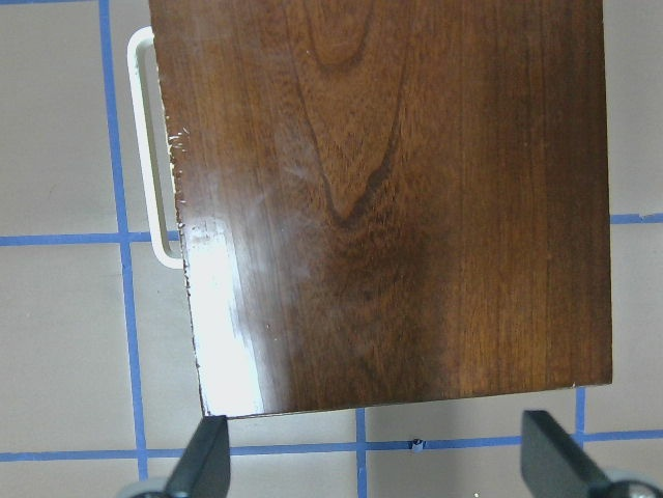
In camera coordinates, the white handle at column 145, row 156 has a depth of 13.3in.
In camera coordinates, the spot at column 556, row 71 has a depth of 11.1in.
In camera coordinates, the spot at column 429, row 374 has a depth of 11.9in.
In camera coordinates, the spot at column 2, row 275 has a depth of 20.0in.
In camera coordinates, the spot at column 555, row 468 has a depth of 4.8in.
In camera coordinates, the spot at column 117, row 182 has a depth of 19.6in.
